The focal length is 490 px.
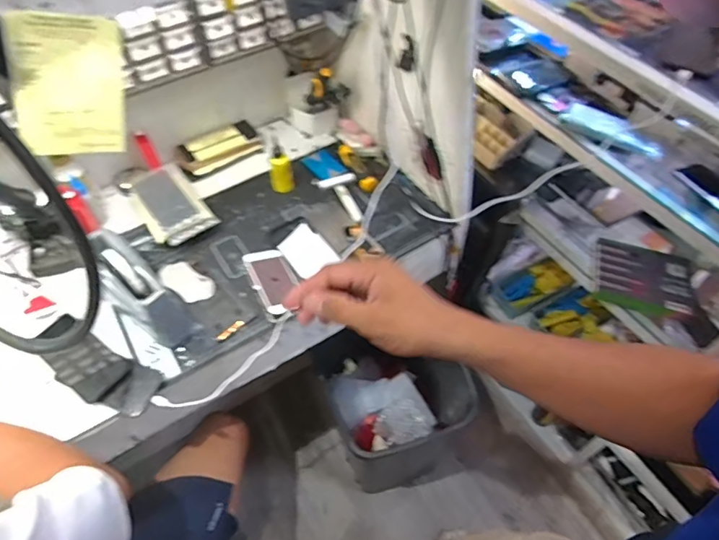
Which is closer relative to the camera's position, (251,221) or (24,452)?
(24,452)

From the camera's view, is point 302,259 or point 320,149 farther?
point 320,149

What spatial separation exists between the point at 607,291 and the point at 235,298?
738mm

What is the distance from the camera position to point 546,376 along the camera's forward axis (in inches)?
16.11

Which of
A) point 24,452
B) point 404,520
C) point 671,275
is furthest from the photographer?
point 404,520

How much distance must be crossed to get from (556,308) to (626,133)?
21.50 inches

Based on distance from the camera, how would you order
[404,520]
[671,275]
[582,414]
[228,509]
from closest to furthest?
[582,414], [228,509], [671,275], [404,520]

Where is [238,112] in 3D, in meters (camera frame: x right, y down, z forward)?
(-0.266, -0.345, 1.073)

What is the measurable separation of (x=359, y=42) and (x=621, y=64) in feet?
1.40

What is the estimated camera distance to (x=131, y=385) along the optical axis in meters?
0.96

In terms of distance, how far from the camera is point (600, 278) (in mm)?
1015

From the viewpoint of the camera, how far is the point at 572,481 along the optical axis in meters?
1.31

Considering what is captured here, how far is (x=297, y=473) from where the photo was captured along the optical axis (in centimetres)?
140.8

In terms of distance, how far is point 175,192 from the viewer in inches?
36.16

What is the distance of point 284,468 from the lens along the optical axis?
4.647 feet

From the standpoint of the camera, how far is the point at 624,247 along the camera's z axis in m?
1.06

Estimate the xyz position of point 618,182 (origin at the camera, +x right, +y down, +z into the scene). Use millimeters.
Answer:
(475, -161, 895)

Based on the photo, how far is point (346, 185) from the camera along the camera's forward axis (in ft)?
3.14

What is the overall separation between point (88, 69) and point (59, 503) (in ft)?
1.55

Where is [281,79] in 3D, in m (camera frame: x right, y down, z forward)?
(-0.168, -0.408, 1.048)

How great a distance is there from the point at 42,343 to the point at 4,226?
40.0cm

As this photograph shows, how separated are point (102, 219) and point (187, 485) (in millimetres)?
519

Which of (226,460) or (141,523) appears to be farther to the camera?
(226,460)
